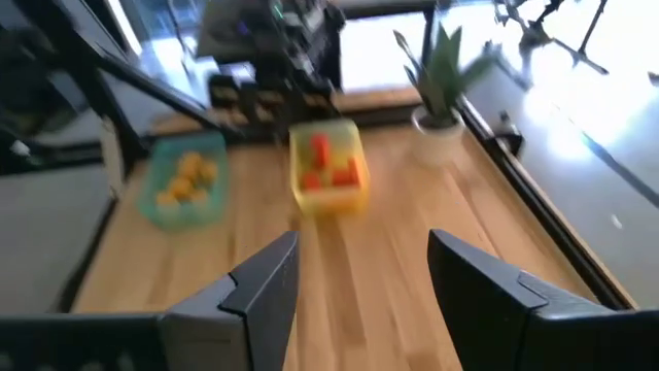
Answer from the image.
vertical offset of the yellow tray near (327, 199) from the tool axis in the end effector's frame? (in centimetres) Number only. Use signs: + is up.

-15.4

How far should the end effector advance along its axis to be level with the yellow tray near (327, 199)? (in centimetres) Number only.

40.4

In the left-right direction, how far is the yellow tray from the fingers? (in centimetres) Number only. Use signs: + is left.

+2.3

